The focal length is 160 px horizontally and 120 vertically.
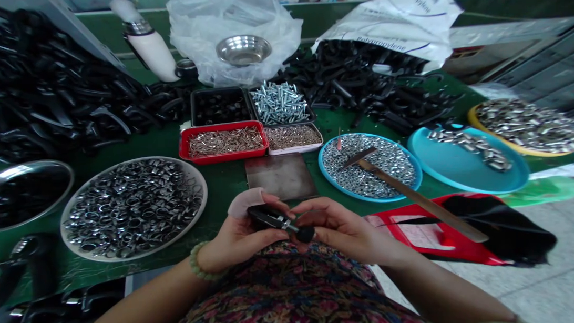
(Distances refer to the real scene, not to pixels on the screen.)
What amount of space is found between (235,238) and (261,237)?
3.1 centimetres

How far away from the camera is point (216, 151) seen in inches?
14.41

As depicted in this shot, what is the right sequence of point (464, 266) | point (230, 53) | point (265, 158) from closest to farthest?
1. point (265, 158)
2. point (230, 53)
3. point (464, 266)

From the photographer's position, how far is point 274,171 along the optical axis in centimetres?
39.5

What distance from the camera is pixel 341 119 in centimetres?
55.8

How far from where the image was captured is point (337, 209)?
18.4cm

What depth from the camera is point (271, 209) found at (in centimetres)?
18.6

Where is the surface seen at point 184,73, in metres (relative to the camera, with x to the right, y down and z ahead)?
(-0.393, -0.445, 0.585)

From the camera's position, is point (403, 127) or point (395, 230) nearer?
point (403, 127)

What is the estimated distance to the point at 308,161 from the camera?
0.442m

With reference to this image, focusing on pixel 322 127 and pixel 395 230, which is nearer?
pixel 322 127

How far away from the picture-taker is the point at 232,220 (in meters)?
0.179

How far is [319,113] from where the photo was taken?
54.4cm

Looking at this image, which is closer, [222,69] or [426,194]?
[426,194]

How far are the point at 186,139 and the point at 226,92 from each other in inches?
11.28

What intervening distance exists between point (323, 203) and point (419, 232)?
1488 millimetres

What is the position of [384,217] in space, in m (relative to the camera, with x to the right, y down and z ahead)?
(0.587, 0.451, 1.036)

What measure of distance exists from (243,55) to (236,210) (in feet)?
2.409

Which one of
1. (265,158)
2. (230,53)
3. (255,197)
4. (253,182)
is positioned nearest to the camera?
(255,197)

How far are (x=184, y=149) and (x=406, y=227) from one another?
5.017ft

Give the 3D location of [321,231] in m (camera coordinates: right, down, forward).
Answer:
(0.038, 0.105, 0.186)

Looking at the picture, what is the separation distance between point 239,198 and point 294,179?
224 mm

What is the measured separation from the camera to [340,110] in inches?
22.49
